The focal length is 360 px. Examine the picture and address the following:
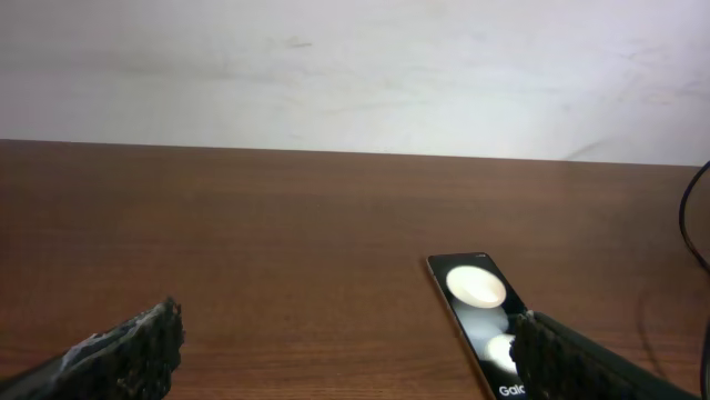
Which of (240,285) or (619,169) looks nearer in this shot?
(240,285)

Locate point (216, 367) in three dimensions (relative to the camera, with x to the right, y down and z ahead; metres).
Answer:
(-0.102, 0.122, 0.264)

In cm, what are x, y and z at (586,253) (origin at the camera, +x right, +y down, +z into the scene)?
(26.8, 6.1, 41.6)

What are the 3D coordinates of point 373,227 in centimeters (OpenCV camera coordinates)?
(2.1, 3.1, 43.4)

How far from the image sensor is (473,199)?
50.8 centimetres

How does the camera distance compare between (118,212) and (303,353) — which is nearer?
(303,353)

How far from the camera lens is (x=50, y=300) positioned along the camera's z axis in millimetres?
307

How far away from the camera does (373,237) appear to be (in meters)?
0.416

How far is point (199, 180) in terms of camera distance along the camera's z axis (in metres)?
0.504

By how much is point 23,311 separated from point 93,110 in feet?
1.241

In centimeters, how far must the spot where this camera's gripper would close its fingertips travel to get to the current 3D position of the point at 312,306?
23.6

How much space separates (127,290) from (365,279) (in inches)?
8.60

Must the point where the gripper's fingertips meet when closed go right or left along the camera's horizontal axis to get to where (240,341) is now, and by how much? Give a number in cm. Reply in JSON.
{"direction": "left", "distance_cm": 9.0}

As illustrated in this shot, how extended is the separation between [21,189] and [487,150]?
68.5cm

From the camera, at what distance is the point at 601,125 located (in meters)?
0.619

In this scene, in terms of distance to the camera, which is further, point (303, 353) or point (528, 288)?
point (528, 288)

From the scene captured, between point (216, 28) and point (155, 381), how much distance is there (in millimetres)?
539

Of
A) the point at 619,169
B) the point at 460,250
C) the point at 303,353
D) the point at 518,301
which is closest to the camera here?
the point at 303,353

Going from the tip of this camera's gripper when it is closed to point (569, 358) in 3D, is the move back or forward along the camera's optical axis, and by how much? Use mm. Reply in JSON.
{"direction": "back", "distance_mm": 19}

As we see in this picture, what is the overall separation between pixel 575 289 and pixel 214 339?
344 millimetres

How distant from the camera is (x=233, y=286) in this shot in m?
0.336

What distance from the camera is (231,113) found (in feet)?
1.883

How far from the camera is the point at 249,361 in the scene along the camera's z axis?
270mm

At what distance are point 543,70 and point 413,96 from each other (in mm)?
209

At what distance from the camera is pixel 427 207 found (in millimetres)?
481

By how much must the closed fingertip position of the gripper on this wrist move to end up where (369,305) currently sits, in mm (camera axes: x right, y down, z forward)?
(14, 60, 231)

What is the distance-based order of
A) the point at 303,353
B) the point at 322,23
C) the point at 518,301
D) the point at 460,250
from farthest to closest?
1. the point at 322,23
2. the point at 460,250
3. the point at 518,301
4. the point at 303,353
